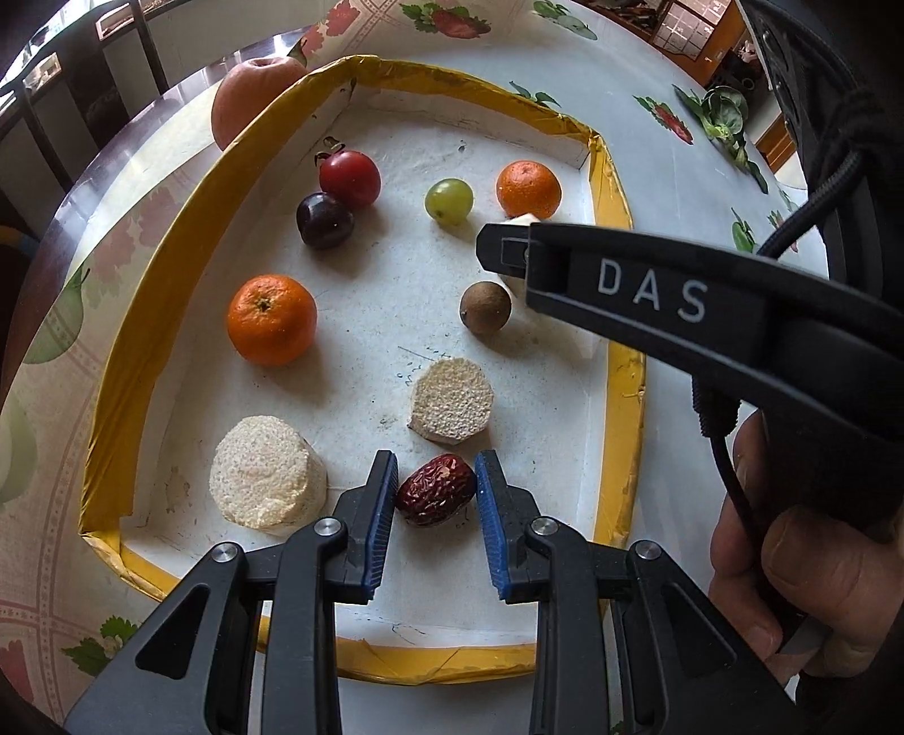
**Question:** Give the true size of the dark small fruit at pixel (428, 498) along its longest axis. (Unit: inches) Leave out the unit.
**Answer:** 1

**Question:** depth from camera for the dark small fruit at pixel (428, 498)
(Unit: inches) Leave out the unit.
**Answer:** 4

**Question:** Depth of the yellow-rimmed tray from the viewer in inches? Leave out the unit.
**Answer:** 5

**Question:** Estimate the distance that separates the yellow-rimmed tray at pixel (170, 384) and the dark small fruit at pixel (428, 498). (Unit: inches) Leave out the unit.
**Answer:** 5

